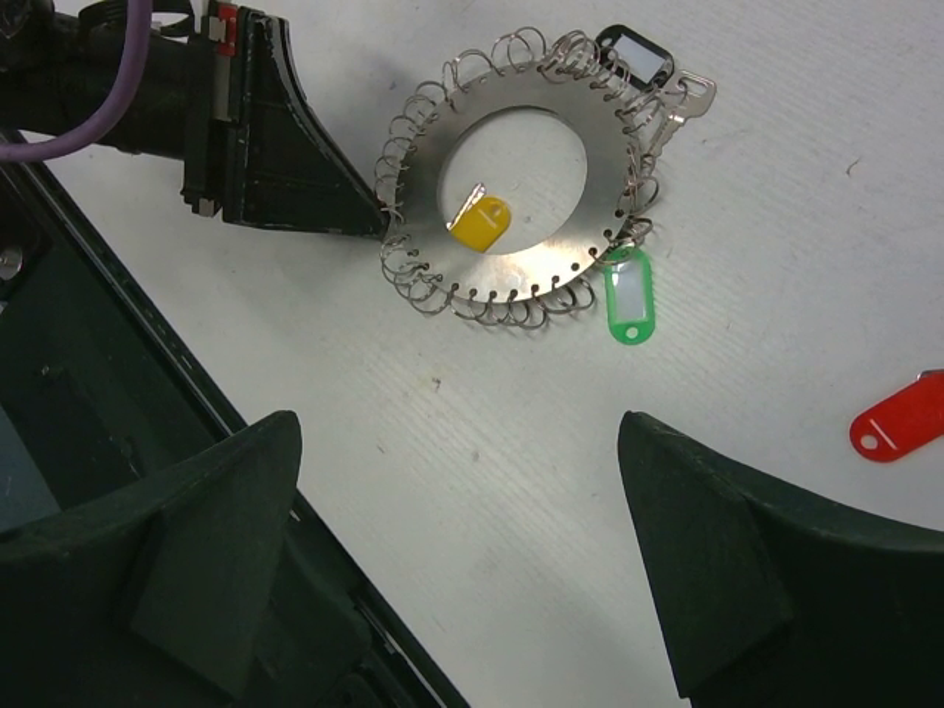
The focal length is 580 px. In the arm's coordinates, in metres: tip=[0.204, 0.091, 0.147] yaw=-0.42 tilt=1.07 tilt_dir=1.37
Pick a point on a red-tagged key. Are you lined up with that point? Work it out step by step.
Red-tagged key: at (906, 421)
Going straight down, the gripper lands at: (573, 436)
Error right in the picture ≈ 0.139 m
Error up in the picture ≈ 0.006 m
Picture right, in the arm's axes = (cos(yaw), sin(yaw)) = (cos(-0.42), sin(-0.42)) = (0.913, -0.408)
Picture up, in the arm's axes = (-sin(yaw), cos(yaw)) = (0.408, 0.913)
Move = error right × picture right + error up × picture up = 0.139 × (0.913, -0.408) + 0.006 × (0.408, 0.913) = (0.129, -0.051) m
Target = tip + move = (0.204, 0.091) + (0.129, -0.051) = (0.333, 0.040) m
Distance to move = √(0.129² + (-0.051)²) = 0.139 m
Lined up (within 0.02 m)? 0.139 ≥ 0.02, so no
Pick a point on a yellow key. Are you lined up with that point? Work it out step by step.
Yellow key: at (480, 227)
Going straight down, the gripper lands at: (573, 436)
Error right in the picture ≈ -0.048 m
Error up in the picture ≈ 0.113 m
Picture right, in the arm's axes = (cos(yaw), sin(yaw)) = (cos(-0.42), sin(-0.42)) = (0.913, -0.408)
Picture up, in the arm's axes = (-sin(yaw), cos(yaw)) = (0.408, 0.913)
Move = error right × picture right + error up × picture up = -0.048 × (0.913, -0.408) + 0.113 × (0.408, 0.913) = (0.002, 0.123) m
Target = tip + move = (0.204, 0.091) + (0.002, 0.123) = (0.206, 0.214) m
Distance to move = √(0.002² + 0.123²) = 0.123 m
Lined up (within 0.02 m)? 0.123 ≥ 0.02, so no
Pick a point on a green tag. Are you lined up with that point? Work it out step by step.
Green tag: at (630, 303)
Going straight down, the gripper lands at: (573, 436)
Error right in the picture ≈ 0.030 m
Error up in the picture ≈ 0.065 m
Picture right, in the arm's axes = (cos(yaw), sin(yaw)) = (cos(-0.42), sin(-0.42)) = (0.913, -0.408)
Picture up, in the arm's axes = (-sin(yaw), cos(yaw)) = (0.408, 0.913)
Move = error right × picture right + error up × picture up = 0.030 × (0.913, -0.408) + 0.065 × (0.408, 0.913) = (0.054, 0.047) m
Target = tip + move = (0.204, 0.091) + (0.054, 0.047) = (0.258, 0.138) m
Distance to move = √(0.054² + 0.047²) = 0.072 m
Lined up (within 0.02 m)? 0.072 ≥ 0.02, so no
